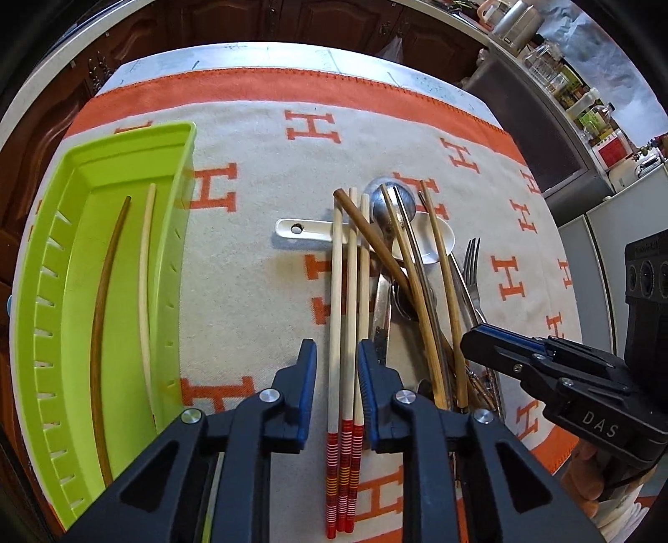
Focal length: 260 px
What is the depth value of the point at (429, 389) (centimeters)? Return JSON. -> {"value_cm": 15.1}
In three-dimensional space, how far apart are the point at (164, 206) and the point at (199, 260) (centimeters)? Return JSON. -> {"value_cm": 5.1}
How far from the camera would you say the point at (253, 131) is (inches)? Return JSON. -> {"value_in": 7.1}
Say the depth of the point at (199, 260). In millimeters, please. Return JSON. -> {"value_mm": 145}
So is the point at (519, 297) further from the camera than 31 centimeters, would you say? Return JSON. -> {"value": false}
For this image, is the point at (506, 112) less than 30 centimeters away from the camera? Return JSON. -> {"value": false}
